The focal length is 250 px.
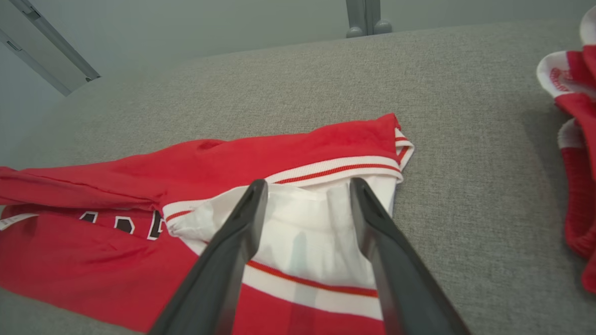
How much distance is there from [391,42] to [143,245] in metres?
0.30

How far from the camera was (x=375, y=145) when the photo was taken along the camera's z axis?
0.534 feet

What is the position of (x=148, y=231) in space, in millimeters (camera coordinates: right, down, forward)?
(-114, 49, 190)

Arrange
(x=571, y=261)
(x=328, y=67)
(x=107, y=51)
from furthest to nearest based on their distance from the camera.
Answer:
(x=107, y=51) → (x=328, y=67) → (x=571, y=261)

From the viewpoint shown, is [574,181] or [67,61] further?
[67,61]

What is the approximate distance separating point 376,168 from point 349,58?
0.527 ft

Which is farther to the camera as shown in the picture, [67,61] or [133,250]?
[67,61]

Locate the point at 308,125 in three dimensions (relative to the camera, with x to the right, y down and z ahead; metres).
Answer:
(0.009, -0.036, 0.213)

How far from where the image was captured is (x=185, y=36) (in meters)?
0.62

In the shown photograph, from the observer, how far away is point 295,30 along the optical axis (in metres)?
0.56

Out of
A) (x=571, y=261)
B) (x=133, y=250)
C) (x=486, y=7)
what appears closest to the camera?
(x=571, y=261)

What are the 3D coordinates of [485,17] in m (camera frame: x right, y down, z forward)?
(0.348, -0.278, 0.441)

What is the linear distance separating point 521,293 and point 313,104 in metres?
0.19

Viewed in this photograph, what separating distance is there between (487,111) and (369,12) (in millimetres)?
418

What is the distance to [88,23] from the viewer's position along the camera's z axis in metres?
0.65

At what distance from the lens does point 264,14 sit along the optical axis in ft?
1.77

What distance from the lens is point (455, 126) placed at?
0.17 metres

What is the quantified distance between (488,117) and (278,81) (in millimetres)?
192

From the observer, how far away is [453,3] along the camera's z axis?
0.44 metres

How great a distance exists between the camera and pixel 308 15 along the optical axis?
0.52 metres

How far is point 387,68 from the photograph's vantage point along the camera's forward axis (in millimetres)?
233

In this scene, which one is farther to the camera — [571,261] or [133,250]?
[133,250]

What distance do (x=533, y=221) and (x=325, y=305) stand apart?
0.12 m
